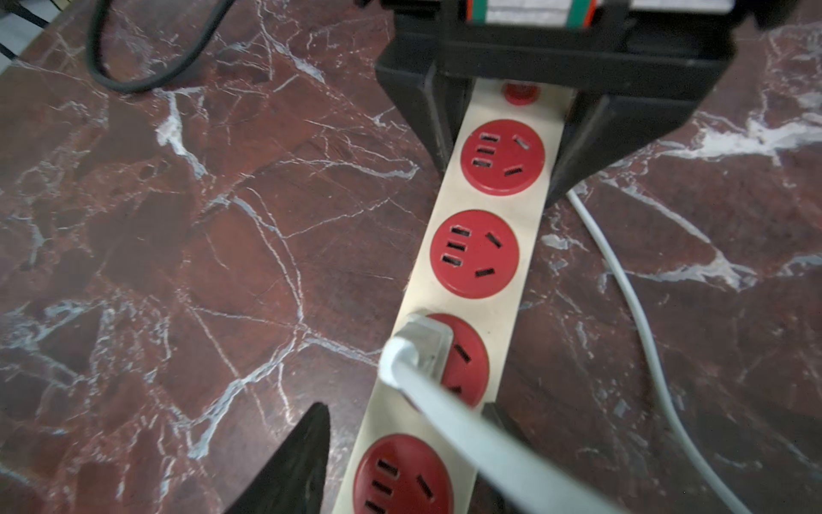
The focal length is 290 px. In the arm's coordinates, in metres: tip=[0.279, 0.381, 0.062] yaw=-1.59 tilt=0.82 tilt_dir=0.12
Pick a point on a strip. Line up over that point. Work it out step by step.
Strip: at (492, 201)
Spot straight below the gripper: (412, 411)
Offset right in the image: about 0.036 m
Offset up in the image: about 0.079 m
Image right, in the arm's axes = (cos(yaw), sin(yaw)) = (cos(-1.59), sin(-1.59)) = (-0.019, -1.000)
Image up, in the arm's axes = (-sin(yaw), cos(yaw)) = (1.000, -0.019)
Move = offset right * image right + offset up * image up = 0.036 * (-0.019, -1.000) + 0.079 * (1.000, -0.019) = (0.078, -0.038) m
New position = tip + move = (0.279, 0.381) + (0.078, -0.038) = (0.357, 0.343) m
Length of the move = sqrt(0.078^2 + (-0.038)^2) = 0.087 m
Already lined up (within 0.02 m)? 0.087 >= 0.02, so no
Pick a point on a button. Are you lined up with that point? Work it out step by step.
Button: at (520, 94)
Spot straight below the gripper: (412, 411)
Offset right in the image: about 0.055 m
Offset up in the image: about 0.130 m
Image right, in the arm's axes = (cos(yaw), sin(yaw)) = (cos(-1.59), sin(-1.59)) = (-0.019, -1.000)
Image up, in the arm's axes = (-sin(yaw), cos(yaw)) = (1.000, -0.019)
Move = offset right * image right + offset up * image up = 0.055 * (-0.019, -1.000) + 0.130 * (1.000, -0.019) = (0.129, -0.057) m
New position = tip + move = (0.279, 0.381) + (0.129, -0.057) = (0.408, 0.324) m
Length of the move = sqrt(0.129^2 + (-0.057)^2) = 0.141 m
Lined up (within 0.02 m)? 0.141 >= 0.02, so no
